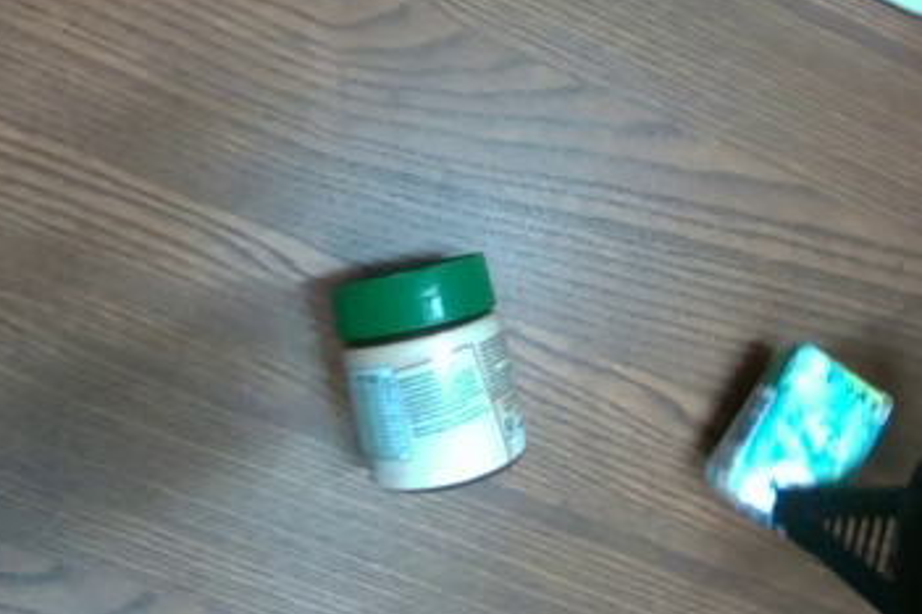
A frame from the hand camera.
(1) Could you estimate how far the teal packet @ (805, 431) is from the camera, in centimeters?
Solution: Its depth is about 38.6 centimeters.
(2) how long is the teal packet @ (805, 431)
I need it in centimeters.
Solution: I'd say 8.1 centimeters.
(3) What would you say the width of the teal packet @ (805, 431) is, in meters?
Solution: I'd estimate 0.055 meters.
